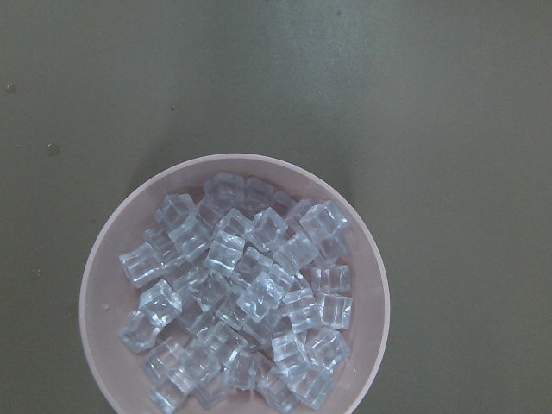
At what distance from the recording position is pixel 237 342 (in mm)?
290

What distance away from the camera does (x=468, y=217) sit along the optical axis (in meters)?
0.352

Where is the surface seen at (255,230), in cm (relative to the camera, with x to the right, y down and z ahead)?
(-1.6, 1.8, 29.4)

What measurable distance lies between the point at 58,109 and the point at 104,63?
58mm

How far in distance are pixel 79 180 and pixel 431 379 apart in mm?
355

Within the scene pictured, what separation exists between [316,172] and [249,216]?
0.286ft

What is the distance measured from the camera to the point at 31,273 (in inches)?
13.81

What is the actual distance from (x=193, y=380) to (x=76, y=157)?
0.217m

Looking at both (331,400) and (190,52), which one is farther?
(190,52)

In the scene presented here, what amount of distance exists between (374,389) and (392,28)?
12.62 inches

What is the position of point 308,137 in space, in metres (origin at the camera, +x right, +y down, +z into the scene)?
(0.028, -0.061, 0.355)

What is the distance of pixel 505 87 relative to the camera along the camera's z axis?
0.356m

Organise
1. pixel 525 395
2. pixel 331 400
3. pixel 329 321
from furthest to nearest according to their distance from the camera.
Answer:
pixel 525 395 → pixel 329 321 → pixel 331 400

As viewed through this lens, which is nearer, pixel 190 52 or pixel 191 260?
pixel 191 260

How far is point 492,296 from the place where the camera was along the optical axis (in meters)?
0.349

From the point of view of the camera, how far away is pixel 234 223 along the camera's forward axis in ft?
0.970

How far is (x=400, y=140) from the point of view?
354 mm

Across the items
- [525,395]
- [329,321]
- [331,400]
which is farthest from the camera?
[525,395]

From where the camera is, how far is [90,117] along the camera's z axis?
35.6 cm

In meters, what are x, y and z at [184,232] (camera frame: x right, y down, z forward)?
(-0.068, 0.020, 0.293)

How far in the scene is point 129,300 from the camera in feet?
0.963

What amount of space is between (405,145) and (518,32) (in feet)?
0.479

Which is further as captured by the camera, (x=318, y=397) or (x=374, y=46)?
(x=374, y=46)
